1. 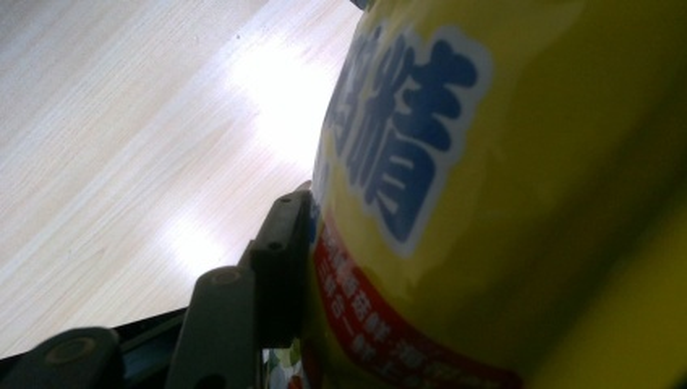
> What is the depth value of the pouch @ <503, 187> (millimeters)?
About 49 millimeters
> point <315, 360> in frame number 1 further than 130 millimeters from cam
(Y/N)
N
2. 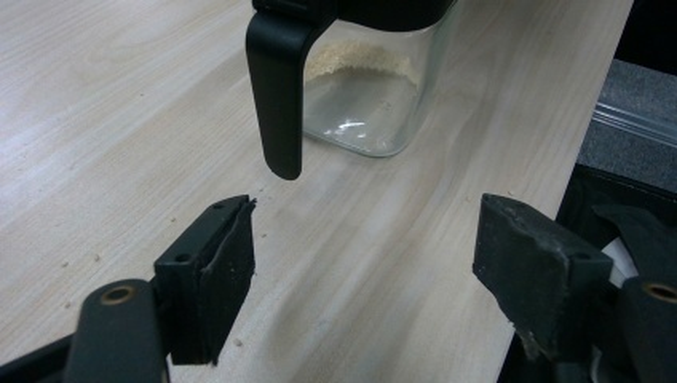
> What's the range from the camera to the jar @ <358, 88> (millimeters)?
About 191 millimeters
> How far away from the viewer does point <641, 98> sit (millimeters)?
About 1014 millimeters
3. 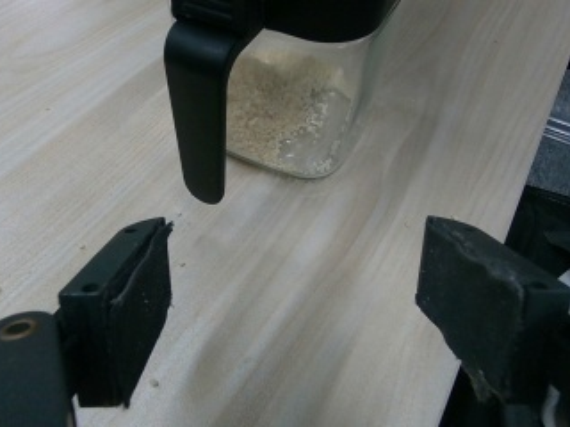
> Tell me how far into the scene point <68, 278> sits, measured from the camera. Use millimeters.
About 138 millimeters
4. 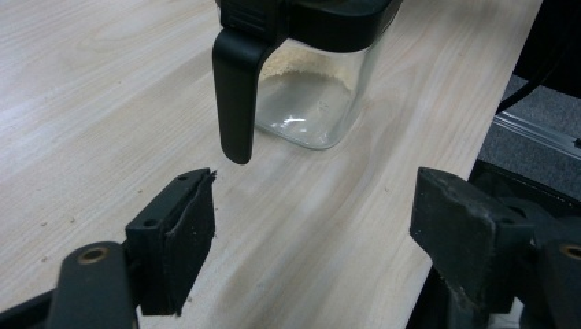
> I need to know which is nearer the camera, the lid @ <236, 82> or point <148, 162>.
The lid @ <236, 82>
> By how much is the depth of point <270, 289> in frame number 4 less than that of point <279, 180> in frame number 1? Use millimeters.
233 millimeters
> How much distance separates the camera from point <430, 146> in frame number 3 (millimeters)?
About 183 millimeters
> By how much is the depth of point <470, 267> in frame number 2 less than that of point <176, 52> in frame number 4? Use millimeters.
76 millimeters
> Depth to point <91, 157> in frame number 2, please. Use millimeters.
About 166 millimeters
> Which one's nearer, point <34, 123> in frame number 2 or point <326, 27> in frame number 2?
Point <326, 27> in frame number 2
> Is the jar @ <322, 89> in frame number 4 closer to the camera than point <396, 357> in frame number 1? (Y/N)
N
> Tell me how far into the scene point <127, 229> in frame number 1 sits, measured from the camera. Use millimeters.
About 273 millimeters
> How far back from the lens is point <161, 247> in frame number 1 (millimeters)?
About 314 millimeters
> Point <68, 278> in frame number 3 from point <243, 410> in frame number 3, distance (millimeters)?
About 79 millimeters
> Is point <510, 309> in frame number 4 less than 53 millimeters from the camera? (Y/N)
N
